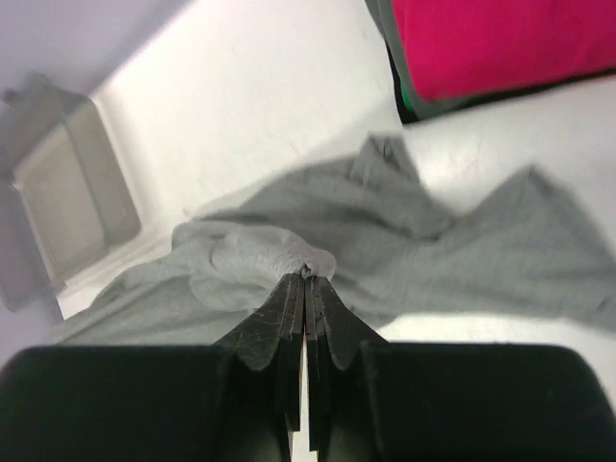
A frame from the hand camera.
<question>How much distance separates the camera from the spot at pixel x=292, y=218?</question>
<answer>I'd say 0.432 m.</answer>
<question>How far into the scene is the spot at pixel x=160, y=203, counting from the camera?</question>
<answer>Approximately 0.590 m.</answer>
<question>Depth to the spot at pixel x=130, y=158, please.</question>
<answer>Roughly 0.606 m.</answer>
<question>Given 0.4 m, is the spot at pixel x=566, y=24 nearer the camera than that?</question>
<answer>Yes</answer>
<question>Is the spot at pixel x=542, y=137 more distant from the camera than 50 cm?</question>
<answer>No</answer>
